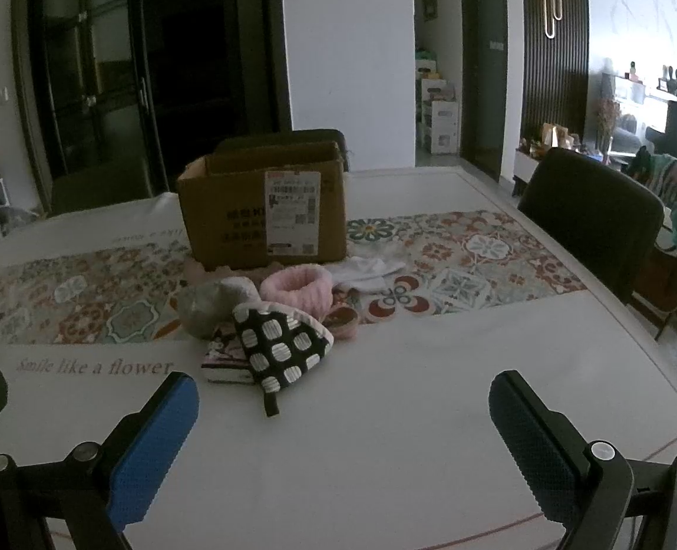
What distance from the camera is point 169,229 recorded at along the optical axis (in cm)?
69.6

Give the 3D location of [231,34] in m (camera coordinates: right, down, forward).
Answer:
(-0.531, -1.181, 1.451)

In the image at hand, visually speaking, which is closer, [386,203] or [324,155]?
[324,155]

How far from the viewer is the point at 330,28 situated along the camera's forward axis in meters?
1.356

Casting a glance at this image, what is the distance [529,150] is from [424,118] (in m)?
1.544

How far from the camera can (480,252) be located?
0.545 metres

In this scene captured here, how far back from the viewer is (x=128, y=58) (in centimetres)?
139.3

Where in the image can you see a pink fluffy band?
(297,282)

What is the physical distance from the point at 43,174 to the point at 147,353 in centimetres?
200.3

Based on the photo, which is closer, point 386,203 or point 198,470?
point 198,470

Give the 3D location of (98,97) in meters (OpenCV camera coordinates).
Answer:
(-1.303, -0.951, 1.478)

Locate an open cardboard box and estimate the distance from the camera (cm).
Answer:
(261, 211), 49.0 cm

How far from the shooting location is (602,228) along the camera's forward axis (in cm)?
51.9

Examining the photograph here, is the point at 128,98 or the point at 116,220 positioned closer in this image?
the point at 116,220

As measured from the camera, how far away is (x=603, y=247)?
0.508 metres

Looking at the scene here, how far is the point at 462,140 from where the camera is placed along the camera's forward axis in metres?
3.632

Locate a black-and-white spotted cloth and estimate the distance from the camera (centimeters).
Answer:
(282, 343), 34.3 centimeters

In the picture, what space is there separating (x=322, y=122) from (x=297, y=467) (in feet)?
5.208

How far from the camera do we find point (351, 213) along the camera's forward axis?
0.698 m

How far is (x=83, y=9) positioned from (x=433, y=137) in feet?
11.193
